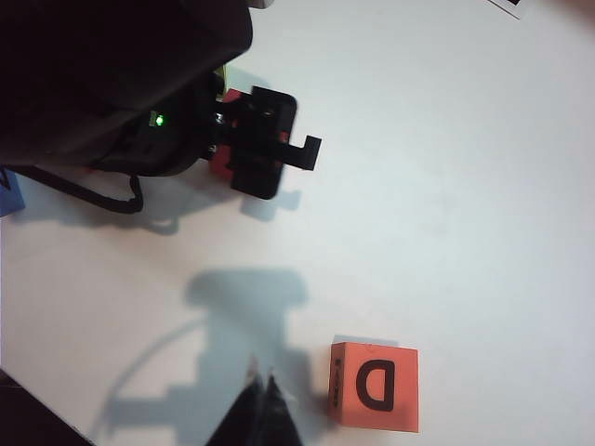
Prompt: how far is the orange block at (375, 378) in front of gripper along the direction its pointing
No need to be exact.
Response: Close to 12 cm.

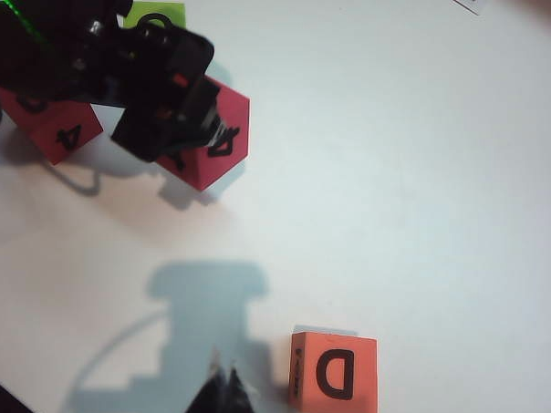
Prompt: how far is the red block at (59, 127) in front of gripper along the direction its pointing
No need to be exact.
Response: Close to 24 cm.

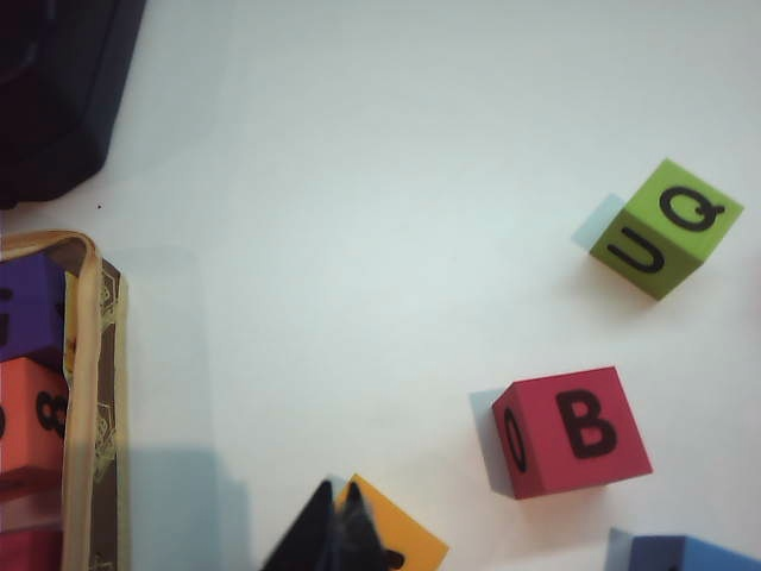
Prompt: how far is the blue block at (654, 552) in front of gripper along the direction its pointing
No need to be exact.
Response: Close to 9 cm.

